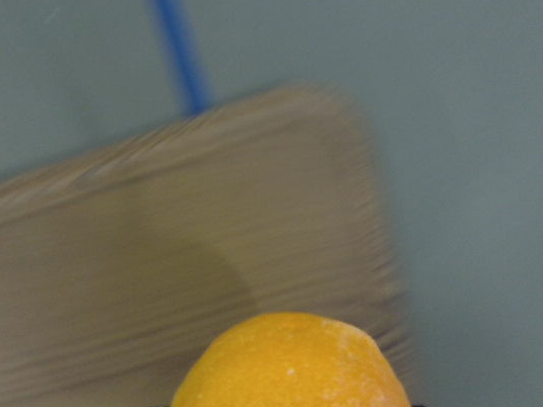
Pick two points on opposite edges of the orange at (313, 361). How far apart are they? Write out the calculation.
Actual size: about 6.3 cm
Edge pixels: (197, 361), (388, 361)
Size in the image = 388 - 197 = 191 px
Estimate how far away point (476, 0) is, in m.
0.204
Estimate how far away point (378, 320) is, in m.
0.201
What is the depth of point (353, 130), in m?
0.192
